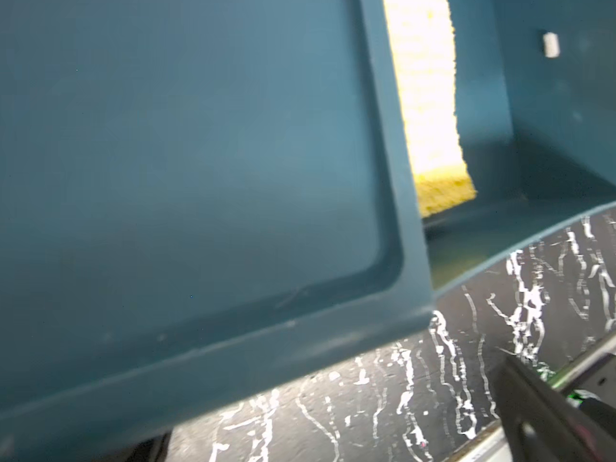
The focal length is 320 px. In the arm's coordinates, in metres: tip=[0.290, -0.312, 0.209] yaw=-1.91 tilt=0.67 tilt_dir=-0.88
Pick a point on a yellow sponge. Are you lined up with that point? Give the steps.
Yellow sponge: pixel (417, 11)
Going straight down, the gripper lands at: (255, 276)
Error right in the picture ≈ 0.047 m
Error up in the picture ≈ 0.131 m
Picture right, in the arm's axes = (cos(yaw), sin(yaw)) = (cos(-1.91), sin(-1.91)) = (-0.333, -0.943)
Picture up, in the arm's axes = (-sin(yaw), cos(yaw)) = (0.943, -0.333)
Move = error right · picture right + error up · picture up = 0.047 · (-0.333, -0.943) + 0.131 · (0.943, -0.333) = (0.108, -0.088) m
New position = tip + move = (0.290, -0.312) + (0.108, -0.088) = (0.398, -0.400) m
Distance to move = √(0.108² + (-0.088)²) = 0.139 m
Lined up (within 0.02 m)? 0.139 ≥ 0.02, so no
